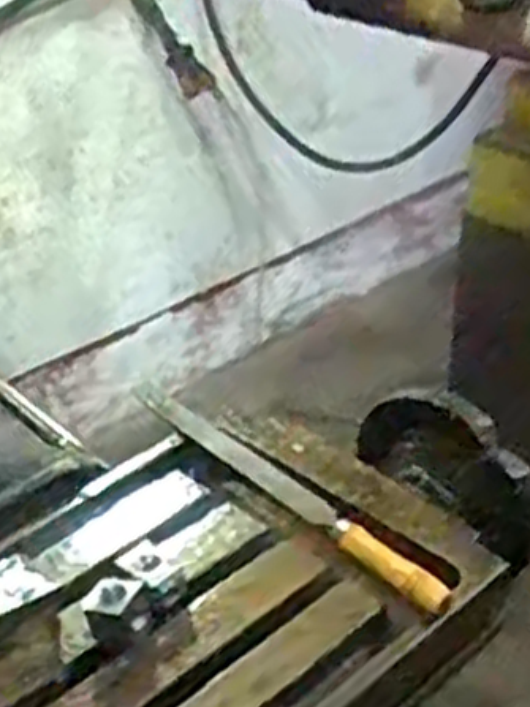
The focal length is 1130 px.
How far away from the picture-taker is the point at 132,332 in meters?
2.23

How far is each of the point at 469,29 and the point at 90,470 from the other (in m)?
0.48

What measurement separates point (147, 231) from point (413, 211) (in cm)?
74.1

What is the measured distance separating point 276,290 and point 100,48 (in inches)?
26.07

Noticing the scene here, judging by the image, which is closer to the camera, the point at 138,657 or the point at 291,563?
the point at 138,657

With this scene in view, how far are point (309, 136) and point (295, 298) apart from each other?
20.56 inches

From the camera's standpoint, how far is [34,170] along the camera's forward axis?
6.406ft

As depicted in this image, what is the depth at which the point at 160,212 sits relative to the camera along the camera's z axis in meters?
2.15

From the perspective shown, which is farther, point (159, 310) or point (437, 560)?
point (159, 310)

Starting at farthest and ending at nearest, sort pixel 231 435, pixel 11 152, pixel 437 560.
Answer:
pixel 11 152, pixel 231 435, pixel 437 560

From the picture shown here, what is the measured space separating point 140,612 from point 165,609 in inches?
0.83

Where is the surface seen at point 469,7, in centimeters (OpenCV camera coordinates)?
(5.5, -9.2, 31.6)

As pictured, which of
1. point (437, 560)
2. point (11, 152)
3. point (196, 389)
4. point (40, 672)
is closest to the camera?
point (40, 672)

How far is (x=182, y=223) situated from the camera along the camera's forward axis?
2.20m

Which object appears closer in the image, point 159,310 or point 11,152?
point 11,152

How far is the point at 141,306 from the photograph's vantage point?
2223mm

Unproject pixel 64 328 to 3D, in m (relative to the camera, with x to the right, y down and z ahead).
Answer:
(-0.370, -0.044, 2.127)

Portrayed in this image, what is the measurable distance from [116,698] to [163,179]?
5.302 ft

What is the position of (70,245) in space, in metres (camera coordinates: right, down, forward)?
(-0.345, -0.187, 2.066)

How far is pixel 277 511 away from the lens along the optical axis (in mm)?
718

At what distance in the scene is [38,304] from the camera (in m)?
2.07

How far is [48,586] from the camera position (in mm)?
611

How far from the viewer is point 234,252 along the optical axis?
7.557ft
